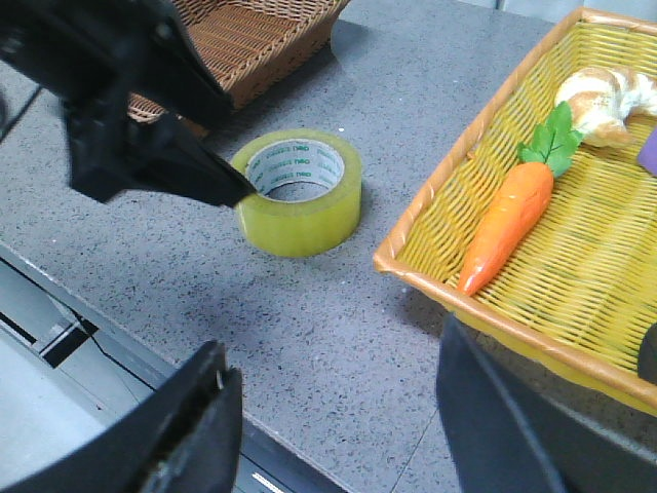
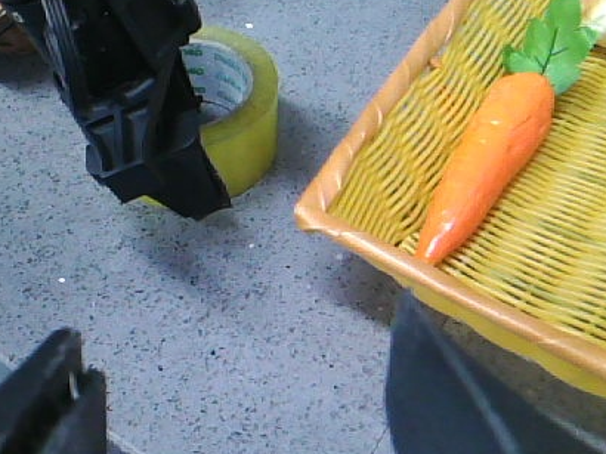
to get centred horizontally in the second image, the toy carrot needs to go left.
